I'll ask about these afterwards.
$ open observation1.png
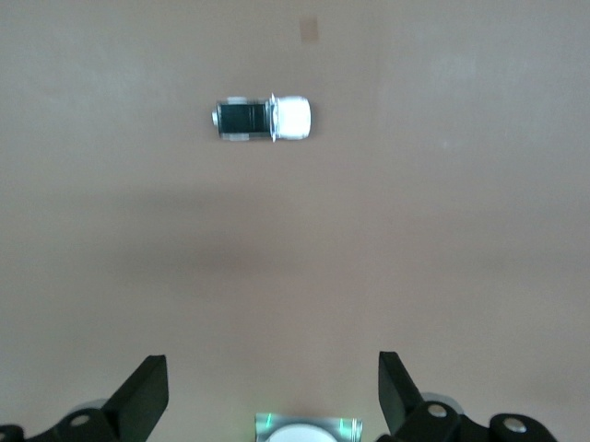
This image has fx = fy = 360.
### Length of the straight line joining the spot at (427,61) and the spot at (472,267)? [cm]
31cm

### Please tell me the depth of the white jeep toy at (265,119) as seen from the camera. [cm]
48cm

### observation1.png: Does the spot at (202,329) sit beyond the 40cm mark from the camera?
yes

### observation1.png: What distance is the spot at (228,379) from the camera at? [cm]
64cm

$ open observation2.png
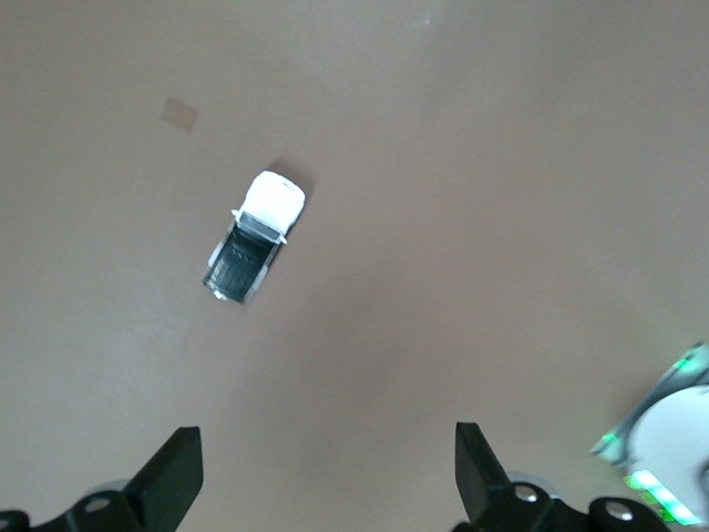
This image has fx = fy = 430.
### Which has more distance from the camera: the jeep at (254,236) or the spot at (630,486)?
the spot at (630,486)

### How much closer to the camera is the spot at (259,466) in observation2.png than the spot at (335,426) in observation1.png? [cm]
12cm

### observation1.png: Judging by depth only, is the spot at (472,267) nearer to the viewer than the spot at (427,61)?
no

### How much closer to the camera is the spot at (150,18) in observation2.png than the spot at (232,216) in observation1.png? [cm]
19cm

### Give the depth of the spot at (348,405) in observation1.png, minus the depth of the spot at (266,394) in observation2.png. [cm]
13cm

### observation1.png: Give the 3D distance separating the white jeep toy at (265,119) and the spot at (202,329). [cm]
37cm

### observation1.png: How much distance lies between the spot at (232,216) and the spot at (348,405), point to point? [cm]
40cm

